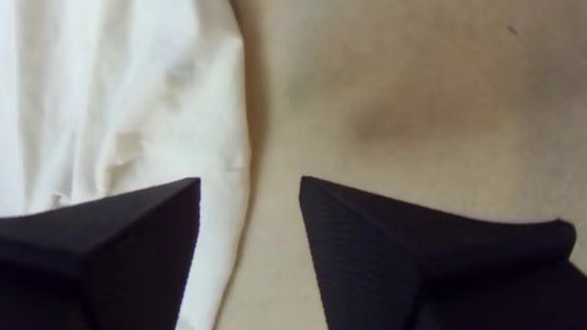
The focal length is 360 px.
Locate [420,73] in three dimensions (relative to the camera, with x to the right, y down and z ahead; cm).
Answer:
(4.3, -2.8, 11.1)

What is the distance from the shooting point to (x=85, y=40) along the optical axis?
15.2 centimetres

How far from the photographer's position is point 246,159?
0.143 m

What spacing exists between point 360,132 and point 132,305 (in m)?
0.093

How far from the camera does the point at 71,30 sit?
0.153 metres

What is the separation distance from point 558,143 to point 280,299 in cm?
13.9

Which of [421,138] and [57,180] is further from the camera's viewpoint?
[57,180]

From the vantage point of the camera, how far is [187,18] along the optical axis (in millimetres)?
128

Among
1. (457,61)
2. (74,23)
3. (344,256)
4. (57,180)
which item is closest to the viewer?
(344,256)

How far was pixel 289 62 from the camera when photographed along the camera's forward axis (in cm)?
12.4

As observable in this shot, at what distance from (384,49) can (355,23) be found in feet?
0.042

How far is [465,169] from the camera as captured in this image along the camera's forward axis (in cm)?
11.9

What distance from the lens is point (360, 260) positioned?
7.0 cm

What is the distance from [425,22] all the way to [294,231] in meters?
0.097

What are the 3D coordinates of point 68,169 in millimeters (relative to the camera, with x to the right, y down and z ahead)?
(-136, 8, 191)

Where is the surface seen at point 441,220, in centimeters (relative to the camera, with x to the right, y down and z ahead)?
(2.8, 1.2, 6.5)

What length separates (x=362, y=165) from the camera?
0.131 meters

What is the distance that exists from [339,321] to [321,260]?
18 millimetres

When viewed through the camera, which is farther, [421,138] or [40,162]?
[40,162]

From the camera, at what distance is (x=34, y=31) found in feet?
0.540

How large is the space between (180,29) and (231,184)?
0.067 meters

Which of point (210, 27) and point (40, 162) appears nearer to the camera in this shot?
point (210, 27)

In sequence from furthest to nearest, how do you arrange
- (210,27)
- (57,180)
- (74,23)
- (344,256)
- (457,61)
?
(57,180) > (74,23) > (210,27) > (457,61) > (344,256)
